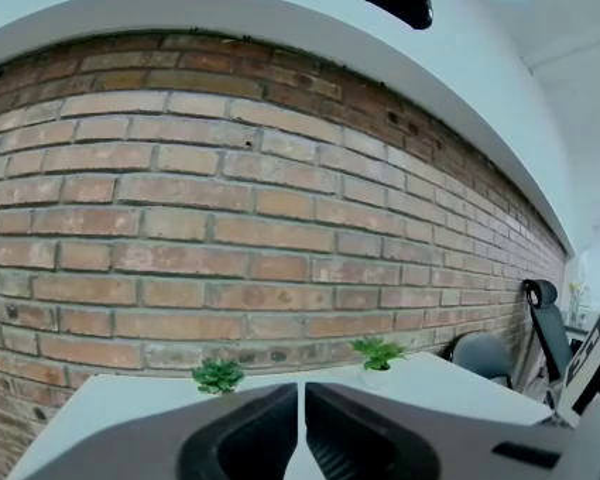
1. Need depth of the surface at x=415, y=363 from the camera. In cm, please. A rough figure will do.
about 43 centimetres
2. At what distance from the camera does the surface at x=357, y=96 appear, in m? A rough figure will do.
about 0.48 metres
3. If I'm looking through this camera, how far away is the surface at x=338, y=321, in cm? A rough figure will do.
about 42 centimetres
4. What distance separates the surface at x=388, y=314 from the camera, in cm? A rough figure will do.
about 46 centimetres
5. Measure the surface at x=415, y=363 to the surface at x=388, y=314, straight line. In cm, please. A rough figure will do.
about 15 centimetres
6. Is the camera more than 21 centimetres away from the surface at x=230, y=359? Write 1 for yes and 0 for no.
1
